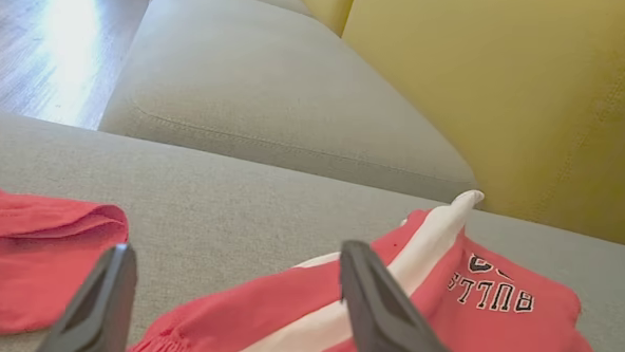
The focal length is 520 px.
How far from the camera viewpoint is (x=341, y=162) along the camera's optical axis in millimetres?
720

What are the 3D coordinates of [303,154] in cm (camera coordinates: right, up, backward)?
(-1.3, 2.8, -70.3)

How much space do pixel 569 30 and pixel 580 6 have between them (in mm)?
34

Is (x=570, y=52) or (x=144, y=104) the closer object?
(x=144, y=104)

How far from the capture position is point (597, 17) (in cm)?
75.8

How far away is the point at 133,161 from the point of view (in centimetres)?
42.9

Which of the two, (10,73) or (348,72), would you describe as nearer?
(348,72)

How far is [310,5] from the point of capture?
6.883 feet

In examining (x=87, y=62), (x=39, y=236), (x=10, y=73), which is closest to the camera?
(x=39, y=236)

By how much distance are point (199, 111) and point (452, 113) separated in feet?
1.72

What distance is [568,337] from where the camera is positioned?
307mm

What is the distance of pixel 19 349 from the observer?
0.723 feet

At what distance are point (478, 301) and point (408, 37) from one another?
102.8 centimetres

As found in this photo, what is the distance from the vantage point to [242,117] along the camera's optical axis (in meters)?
0.69

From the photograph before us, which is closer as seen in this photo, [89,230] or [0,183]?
[89,230]

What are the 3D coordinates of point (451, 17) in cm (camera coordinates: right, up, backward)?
(27.1, 31.4, -110.1)

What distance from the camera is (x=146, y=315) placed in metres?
0.27

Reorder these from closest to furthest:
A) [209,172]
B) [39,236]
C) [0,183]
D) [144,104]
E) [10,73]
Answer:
[39,236], [0,183], [209,172], [144,104], [10,73]

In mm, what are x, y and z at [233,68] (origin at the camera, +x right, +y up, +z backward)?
(-125, 170, -824)

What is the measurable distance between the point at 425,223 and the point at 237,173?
183 millimetres

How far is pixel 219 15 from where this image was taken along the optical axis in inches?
46.24

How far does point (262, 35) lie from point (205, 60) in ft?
1.07

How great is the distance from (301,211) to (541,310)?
0.19m
